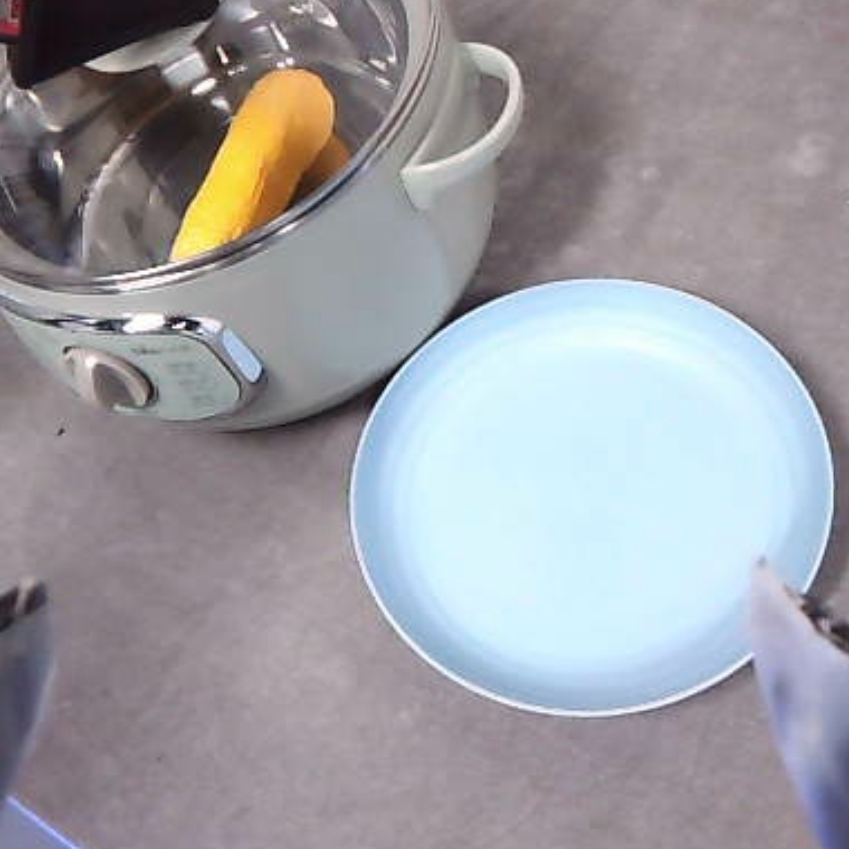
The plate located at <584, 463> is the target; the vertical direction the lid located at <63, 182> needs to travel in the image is down.
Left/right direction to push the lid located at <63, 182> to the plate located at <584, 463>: right.
